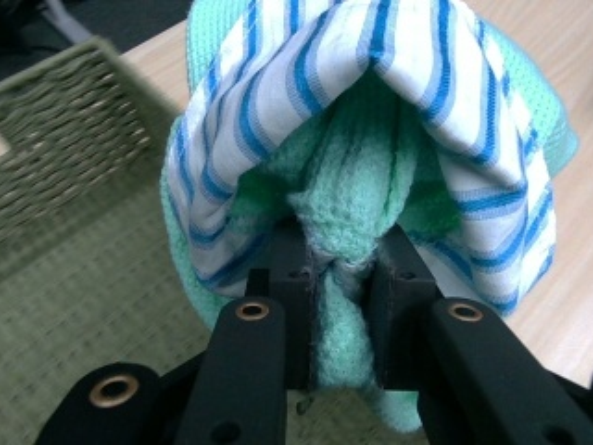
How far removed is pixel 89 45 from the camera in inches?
10.31

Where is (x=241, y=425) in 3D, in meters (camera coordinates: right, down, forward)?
(-0.007, 0.025, 0.048)

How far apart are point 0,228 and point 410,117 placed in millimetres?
333

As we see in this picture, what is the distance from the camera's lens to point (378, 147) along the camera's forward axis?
9.4cm

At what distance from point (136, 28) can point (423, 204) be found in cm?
167.5

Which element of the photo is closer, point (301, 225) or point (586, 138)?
point (301, 225)

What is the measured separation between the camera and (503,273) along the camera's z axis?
3.48 inches

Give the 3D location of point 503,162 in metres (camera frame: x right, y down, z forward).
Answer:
(0.039, -0.011, 0.075)

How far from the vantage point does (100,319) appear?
28.7 centimetres

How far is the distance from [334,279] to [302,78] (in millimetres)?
47

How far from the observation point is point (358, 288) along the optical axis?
0.306 feet

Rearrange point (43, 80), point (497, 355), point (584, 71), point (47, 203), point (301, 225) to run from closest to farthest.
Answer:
point (497, 355), point (301, 225), point (43, 80), point (47, 203), point (584, 71)

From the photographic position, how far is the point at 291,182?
101 mm

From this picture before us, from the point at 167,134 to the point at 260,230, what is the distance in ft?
0.683

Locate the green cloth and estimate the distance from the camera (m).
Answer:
[349,279], 0.093 m

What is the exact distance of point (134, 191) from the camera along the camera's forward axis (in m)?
0.338

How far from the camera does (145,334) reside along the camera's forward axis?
0.282 metres

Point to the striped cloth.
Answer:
(369, 63)

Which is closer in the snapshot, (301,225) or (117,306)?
(301,225)
